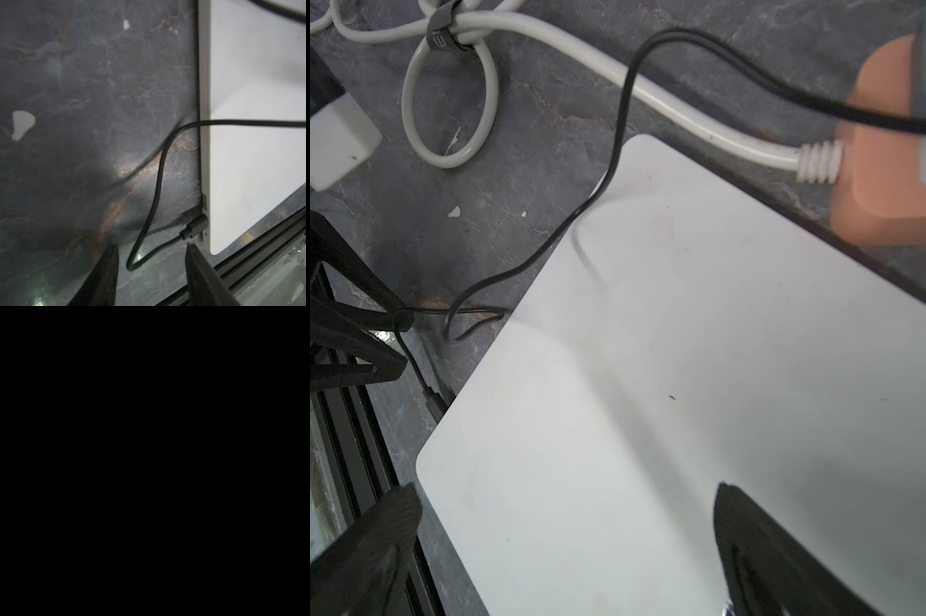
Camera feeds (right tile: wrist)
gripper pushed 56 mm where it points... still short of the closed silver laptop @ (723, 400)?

no

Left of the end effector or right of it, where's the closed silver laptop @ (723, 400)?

right

